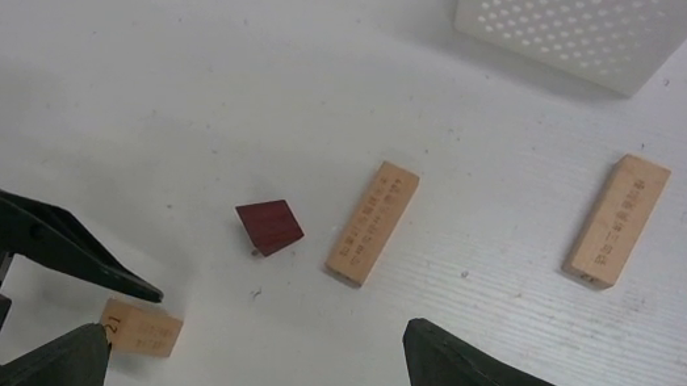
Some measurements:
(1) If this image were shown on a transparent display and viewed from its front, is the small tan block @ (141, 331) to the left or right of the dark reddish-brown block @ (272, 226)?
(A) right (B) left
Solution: (B)
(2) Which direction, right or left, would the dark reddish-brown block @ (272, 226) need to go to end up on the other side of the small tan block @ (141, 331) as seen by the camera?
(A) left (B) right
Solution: (A)
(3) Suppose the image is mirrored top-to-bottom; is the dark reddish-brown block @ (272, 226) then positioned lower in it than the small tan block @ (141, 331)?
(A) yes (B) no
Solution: (A)
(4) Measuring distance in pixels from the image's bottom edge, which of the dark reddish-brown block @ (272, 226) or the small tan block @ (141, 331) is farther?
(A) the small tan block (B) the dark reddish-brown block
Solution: (B)
